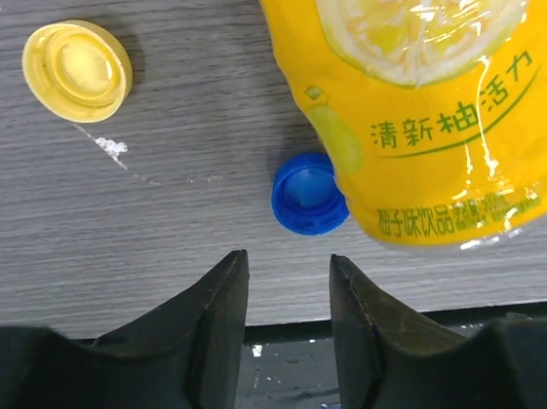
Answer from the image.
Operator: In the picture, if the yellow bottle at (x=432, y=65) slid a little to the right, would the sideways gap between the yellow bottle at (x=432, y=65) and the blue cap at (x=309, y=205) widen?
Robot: yes
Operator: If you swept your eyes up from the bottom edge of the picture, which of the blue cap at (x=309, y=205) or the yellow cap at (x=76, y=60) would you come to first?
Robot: the blue cap
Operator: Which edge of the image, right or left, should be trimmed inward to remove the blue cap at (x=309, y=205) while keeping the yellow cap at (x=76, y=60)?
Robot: right
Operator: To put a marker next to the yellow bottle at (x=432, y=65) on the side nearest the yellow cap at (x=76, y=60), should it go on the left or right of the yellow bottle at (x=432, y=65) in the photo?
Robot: left
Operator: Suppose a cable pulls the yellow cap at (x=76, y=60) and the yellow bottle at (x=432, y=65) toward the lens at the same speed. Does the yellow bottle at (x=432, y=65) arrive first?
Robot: yes
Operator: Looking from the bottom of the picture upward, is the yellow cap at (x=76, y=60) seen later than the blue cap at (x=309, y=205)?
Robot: yes
